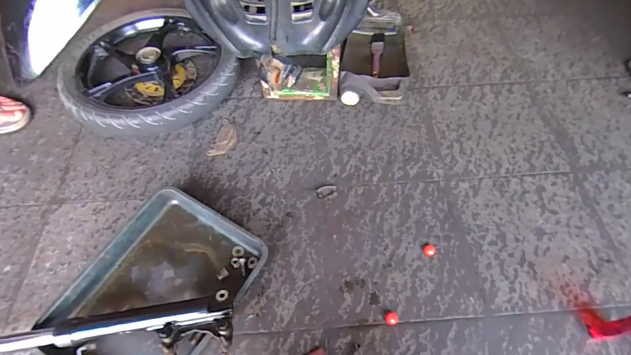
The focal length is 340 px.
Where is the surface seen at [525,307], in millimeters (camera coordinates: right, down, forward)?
(390, 242, 623)

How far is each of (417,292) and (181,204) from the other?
0.511m

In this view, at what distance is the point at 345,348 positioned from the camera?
1.986 ft

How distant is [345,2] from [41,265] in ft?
2.579

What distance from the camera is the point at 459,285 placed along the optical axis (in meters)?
0.649

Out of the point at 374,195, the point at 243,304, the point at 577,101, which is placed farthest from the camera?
the point at 577,101

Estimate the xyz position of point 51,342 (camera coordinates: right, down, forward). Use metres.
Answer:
(-0.426, 0.267, 0.564)

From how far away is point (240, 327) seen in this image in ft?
2.067

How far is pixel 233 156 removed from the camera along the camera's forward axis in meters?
0.828

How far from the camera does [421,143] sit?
832mm

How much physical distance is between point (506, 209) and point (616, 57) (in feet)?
2.237

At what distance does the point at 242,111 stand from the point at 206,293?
46.6 cm

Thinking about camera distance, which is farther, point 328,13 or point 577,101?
point 577,101

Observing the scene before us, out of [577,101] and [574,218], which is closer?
[574,218]

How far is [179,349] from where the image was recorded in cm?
59.7

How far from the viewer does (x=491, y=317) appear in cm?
61.9

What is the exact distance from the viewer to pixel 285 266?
68.9 cm

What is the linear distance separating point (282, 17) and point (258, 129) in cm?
27.6

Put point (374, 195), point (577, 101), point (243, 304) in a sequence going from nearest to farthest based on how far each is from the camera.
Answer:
point (243, 304)
point (374, 195)
point (577, 101)

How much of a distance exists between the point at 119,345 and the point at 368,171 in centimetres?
59.3

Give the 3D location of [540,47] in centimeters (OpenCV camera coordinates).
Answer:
(66.2, -38.3, 100.1)

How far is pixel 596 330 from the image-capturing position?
0.594 metres

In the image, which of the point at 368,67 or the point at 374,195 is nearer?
the point at 374,195
